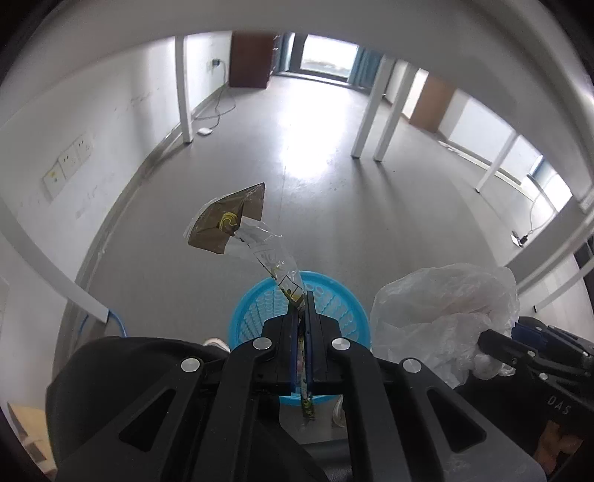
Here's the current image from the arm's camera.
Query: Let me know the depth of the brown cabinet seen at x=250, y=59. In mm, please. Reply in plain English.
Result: From the lens, the brown cabinet seen at x=250, y=59 is about 1631 millimetres away.
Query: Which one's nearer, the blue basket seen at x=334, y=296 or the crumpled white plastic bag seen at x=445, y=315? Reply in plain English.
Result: Out of the blue basket seen at x=334, y=296 and the crumpled white plastic bag seen at x=445, y=315, closest to the camera is the crumpled white plastic bag.
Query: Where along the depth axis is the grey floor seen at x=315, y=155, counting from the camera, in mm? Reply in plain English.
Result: Judging by eye, the grey floor seen at x=315, y=155 is 1208 millimetres from the camera.
